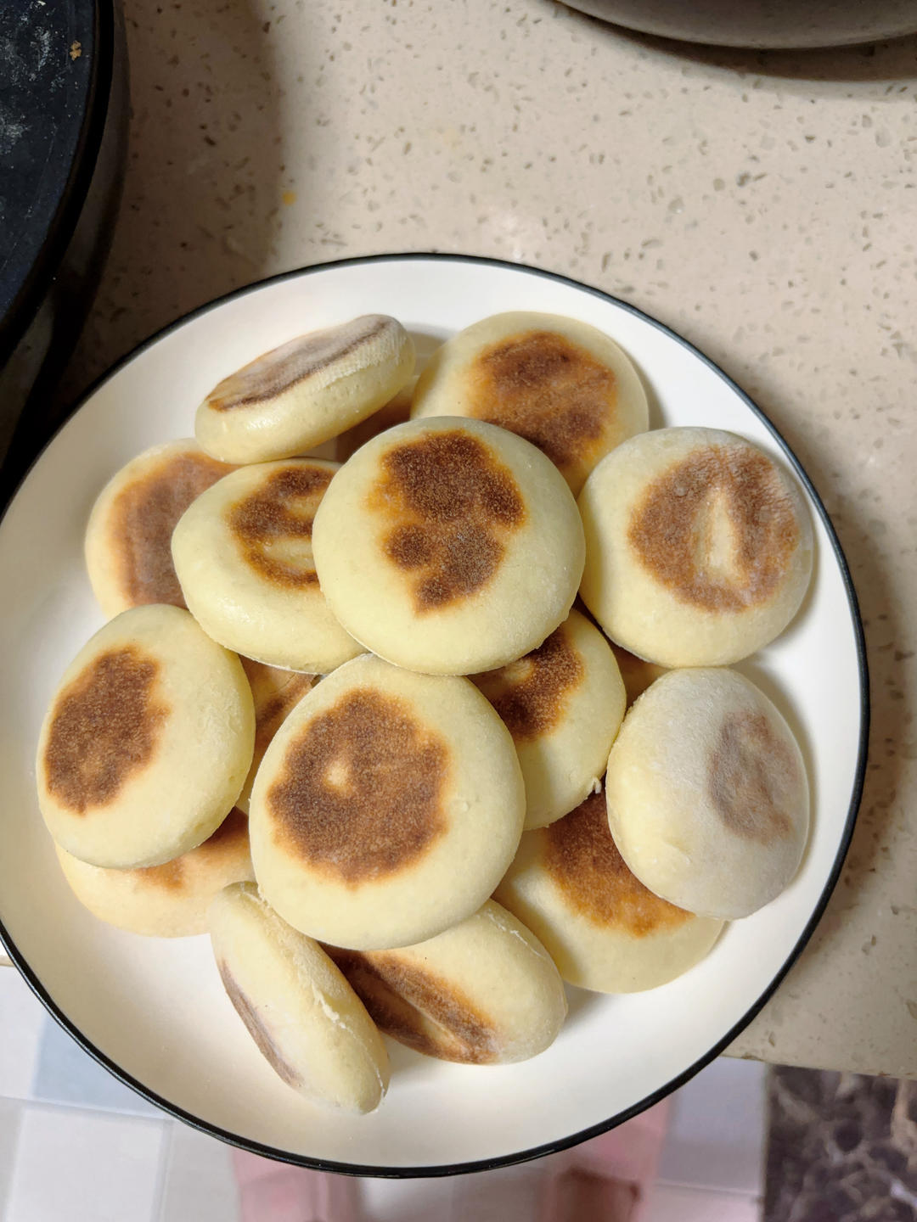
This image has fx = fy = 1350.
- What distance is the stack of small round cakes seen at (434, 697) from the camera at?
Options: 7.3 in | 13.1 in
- 13.1 in
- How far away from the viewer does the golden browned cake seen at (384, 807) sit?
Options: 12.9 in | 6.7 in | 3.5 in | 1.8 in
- 12.9 in
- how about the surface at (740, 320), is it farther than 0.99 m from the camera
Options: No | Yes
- No
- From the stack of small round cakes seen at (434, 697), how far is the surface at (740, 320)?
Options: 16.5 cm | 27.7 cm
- 16.5 cm
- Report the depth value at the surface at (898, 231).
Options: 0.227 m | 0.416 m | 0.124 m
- 0.416 m
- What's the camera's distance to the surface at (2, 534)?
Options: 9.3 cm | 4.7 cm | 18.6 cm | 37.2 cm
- 37.2 cm
